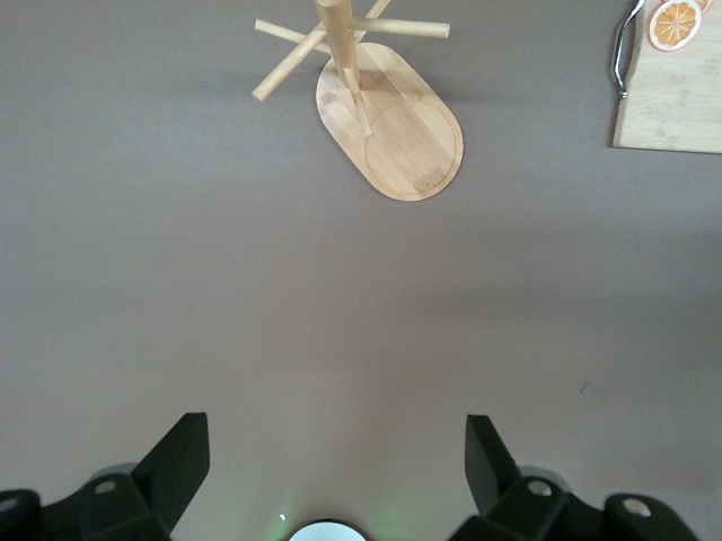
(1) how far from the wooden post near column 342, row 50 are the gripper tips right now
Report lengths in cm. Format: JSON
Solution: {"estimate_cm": 34.4}
